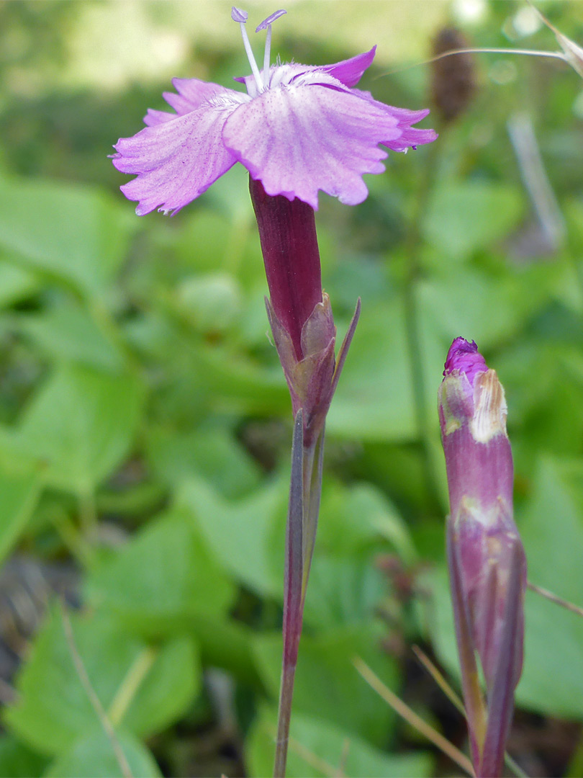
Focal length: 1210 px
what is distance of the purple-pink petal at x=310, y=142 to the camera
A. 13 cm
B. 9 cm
B
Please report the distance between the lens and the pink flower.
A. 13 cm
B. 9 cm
B
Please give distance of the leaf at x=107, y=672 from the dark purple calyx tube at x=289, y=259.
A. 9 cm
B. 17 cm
A
